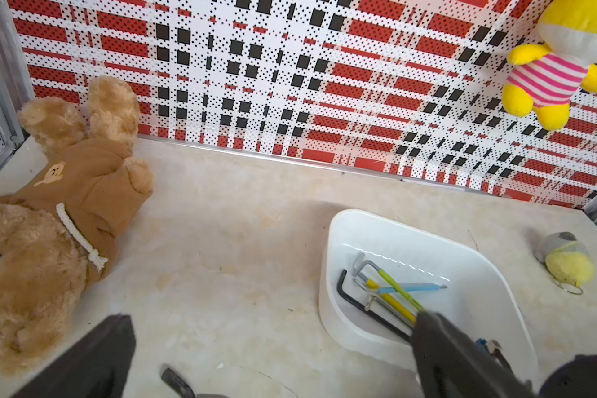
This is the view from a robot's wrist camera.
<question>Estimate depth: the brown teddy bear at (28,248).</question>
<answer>0.263m</answer>
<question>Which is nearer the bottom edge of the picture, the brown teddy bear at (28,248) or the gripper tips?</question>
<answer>The gripper tips</answer>
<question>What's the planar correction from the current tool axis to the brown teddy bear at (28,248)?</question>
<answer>Left by 0.210m; down by 0.096m</answer>
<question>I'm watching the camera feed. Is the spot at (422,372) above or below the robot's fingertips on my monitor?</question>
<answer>Below</answer>
